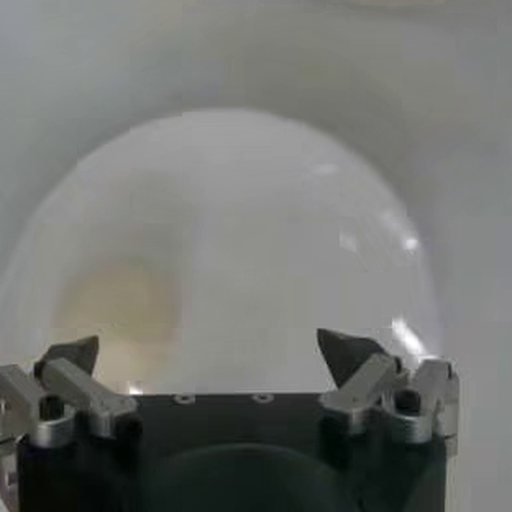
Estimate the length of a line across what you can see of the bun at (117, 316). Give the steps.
True size ≈ 8.0 cm
Edges: (77, 282), (165, 358)
Size in pixels = √((165 − 77)² + (358 − 282)²) = 116 px
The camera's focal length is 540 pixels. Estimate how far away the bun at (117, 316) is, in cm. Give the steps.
Depth = focal length × true size / size in pixels = 540 × 8.0 / 116 = 37.2 cm
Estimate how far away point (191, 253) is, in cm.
37.3
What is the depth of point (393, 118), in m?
0.409
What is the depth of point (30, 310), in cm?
34.3
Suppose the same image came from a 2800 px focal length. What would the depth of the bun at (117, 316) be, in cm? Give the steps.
Depth = focal length × true size / size in pixels = 2800 × 8.0 / 116 = 193.1 cm
